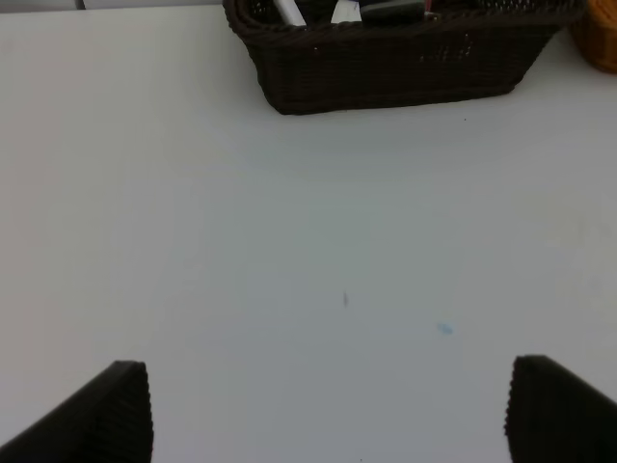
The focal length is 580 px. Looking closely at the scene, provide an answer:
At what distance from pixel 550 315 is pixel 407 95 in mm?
196

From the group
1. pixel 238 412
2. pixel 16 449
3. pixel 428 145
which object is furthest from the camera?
pixel 428 145

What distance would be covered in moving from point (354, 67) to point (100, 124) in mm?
199

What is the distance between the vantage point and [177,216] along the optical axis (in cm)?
39.7

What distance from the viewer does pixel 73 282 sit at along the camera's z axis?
1.189ft

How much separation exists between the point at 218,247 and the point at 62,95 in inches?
8.16

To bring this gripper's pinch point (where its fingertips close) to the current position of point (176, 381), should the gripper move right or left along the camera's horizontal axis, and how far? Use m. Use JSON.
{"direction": "left", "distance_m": 0.078}

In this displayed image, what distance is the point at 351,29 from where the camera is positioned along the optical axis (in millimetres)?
374

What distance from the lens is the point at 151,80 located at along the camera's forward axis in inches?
19.17

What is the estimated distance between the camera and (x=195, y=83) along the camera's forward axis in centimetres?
48.6

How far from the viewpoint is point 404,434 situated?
0.994ft

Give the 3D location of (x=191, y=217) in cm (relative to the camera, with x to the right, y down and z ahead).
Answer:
(-8.3, -1.2, 39.6)

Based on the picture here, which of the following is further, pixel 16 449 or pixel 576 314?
pixel 576 314

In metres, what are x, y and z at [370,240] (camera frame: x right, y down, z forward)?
(0.037, 0.004, 0.383)

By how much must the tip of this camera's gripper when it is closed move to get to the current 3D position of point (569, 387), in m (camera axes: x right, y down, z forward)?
(0.041, -0.004, -0.021)

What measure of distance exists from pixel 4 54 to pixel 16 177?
0.15 metres

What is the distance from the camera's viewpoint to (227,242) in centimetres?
38.3

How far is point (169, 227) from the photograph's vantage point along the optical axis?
391 millimetres

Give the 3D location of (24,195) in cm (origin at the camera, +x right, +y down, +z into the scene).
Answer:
(-19.9, -2.7, 40.7)

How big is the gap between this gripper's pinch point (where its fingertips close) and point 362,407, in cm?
19.9

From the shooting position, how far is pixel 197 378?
0.32 metres

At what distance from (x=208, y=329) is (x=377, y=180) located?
16.1cm

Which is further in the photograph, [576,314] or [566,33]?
[566,33]

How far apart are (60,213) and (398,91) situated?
257 mm

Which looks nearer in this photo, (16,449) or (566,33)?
(16,449)

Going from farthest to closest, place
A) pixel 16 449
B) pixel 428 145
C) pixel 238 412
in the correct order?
pixel 428 145 → pixel 238 412 → pixel 16 449

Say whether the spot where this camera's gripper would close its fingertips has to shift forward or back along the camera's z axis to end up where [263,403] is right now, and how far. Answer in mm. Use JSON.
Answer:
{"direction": "forward", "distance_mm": 190}
